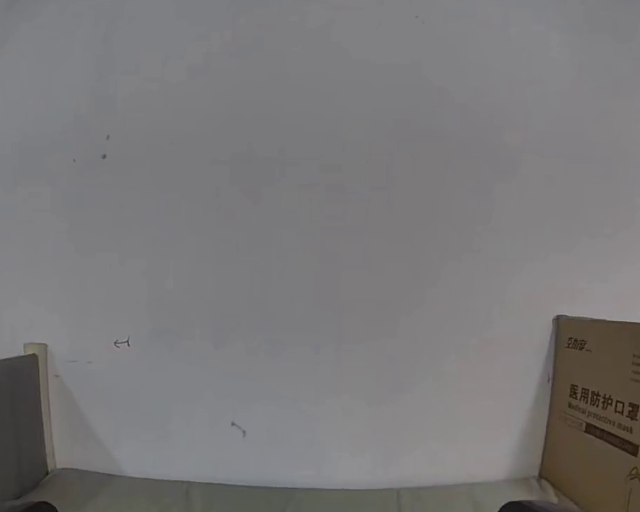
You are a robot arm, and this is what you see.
* **camera range to the spot at (514,243):** 108.3cm
* **less depth (the spot at (389,15) vs the spot at (296,463)):** the spot at (296,463)
* **depth reading for the spot at (125,145):** 104.9cm
